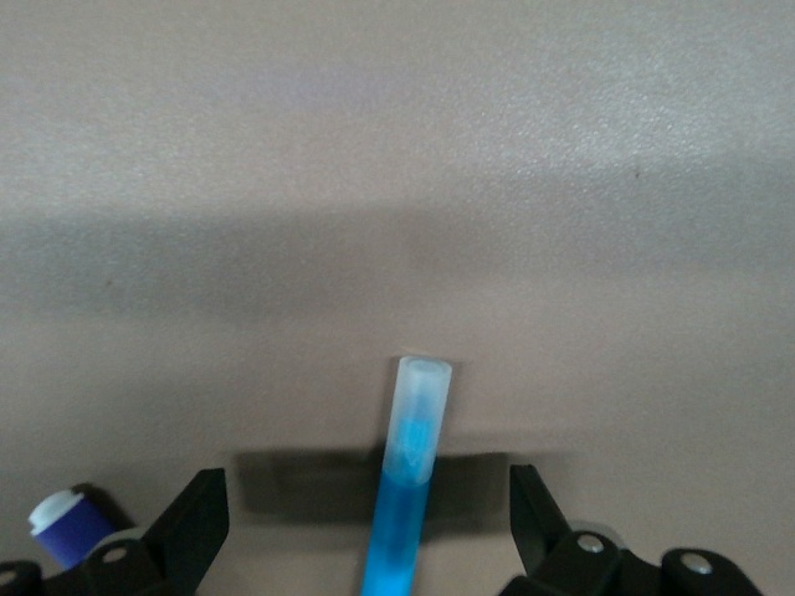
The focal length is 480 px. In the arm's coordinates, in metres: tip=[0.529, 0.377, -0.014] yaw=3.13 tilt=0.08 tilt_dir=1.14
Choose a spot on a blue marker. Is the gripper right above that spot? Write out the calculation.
Blue marker: at (405, 496)
Going straight down, the gripper lands at: (368, 474)
Offset right in the image ≈ 0.013 m
Offset up in the image ≈ 0.006 m (measured parallel to the ground, though from here the point appears below the landing spot)
Image right, in the arm's axes = (cos(yaw), sin(yaw)) = (cos(3.13), sin(3.13)) = (-1.000, 0.012)
Image up, in the arm's axes = (-sin(yaw), cos(yaw)) = (-0.012, -1.000)
Move = offset right * image right + offset up * image up = 0.013 * (-1.000, 0.012) + 0.006 * (-0.012, -1.000) = (-0.013, -0.006) m
Target = tip + move = (0.529, 0.377) + (-0.013, -0.006) = (0.516, 0.371) m
Distance to move = sqrt((-0.013)^2 + (-0.006)^2) = 0.014 m
Lined up (within 0.02 m)? 0.014 < 0.02, so yes
